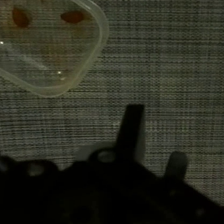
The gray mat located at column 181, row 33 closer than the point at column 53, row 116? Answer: Yes
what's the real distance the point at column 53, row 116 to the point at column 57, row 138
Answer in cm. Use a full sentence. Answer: The direct distance between the point at column 53, row 116 and the point at column 57, row 138 works out to 2.3 cm.
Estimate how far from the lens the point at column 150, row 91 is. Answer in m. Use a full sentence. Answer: The camera sees the point at column 150, row 91 at a depth of 0.350 m.
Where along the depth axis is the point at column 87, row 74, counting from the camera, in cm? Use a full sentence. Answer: The distance from the camera to the point at column 87, row 74 is 34.5 cm.
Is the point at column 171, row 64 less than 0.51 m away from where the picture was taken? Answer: Yes
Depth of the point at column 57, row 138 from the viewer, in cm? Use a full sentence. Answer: The point at column 57, row 138 sits 38.4 cm from the camera.
